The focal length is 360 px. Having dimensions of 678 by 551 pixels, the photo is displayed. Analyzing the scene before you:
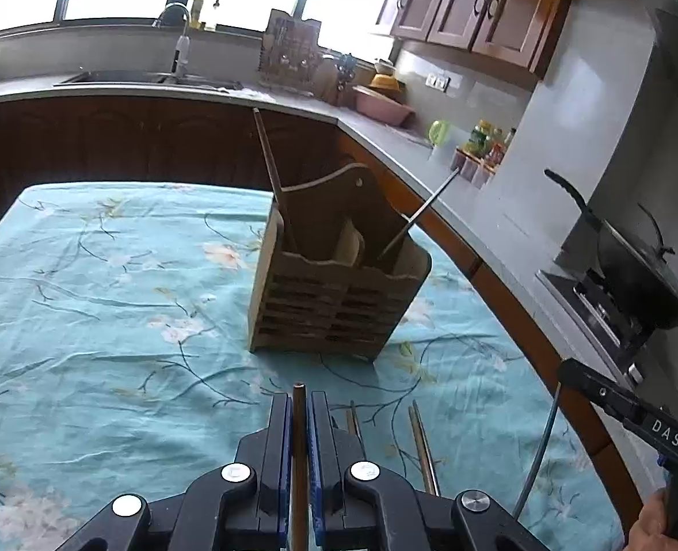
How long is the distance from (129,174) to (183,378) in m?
1.220

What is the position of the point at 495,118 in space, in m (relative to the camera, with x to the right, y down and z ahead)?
(0.671, -0.670, 1.299)

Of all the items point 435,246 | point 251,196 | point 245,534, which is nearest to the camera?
point 245,534

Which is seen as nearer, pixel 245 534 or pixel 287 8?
pixel 245 534

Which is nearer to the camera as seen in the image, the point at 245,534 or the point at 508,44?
the point at 245,534

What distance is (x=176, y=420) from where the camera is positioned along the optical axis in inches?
9.73

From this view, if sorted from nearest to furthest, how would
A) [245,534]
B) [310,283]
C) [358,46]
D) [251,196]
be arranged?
[245,534] → [310,283] → [251,196] → [358,46]

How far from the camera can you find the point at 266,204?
0.585 m

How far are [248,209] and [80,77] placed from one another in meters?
1.325

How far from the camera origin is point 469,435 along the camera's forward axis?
0.344m

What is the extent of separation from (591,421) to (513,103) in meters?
1.247

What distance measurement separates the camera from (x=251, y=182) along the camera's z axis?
140.4 cm

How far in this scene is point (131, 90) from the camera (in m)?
0.971

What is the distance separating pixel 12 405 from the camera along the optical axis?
0.601ft

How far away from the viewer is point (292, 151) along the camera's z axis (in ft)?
4.503

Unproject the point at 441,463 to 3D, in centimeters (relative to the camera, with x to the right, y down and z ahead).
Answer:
(10.6, 17.9, 30.3)

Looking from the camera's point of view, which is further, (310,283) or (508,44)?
(508,44)

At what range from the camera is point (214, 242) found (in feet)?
1.497

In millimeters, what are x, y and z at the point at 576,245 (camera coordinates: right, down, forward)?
(657, -99, 816)

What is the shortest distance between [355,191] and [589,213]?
0.692 meters

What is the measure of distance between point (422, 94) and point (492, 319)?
1.580m

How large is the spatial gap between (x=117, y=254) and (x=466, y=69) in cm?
168.3

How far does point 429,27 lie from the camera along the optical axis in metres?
1.209
